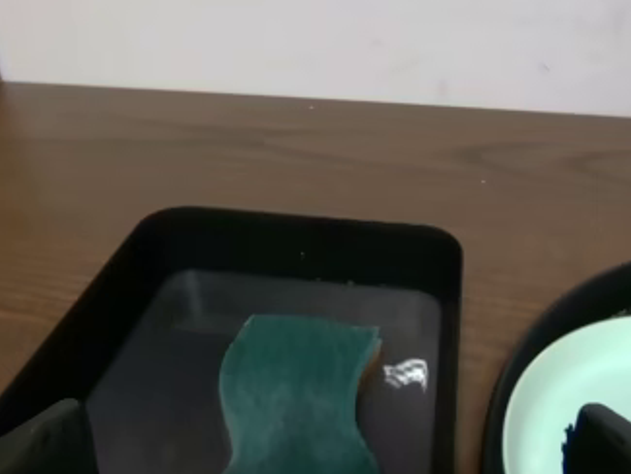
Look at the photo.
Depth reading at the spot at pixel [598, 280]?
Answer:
About 0.351m.
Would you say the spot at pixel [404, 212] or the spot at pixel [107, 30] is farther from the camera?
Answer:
Farther: the spot at pixel [107, 30]
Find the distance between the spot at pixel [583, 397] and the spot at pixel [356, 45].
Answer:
Somewhere around 0.403m.
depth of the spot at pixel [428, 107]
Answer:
Roughly 0.602m.
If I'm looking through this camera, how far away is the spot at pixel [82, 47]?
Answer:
Around 0.661m.
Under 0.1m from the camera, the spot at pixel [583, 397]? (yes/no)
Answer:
No
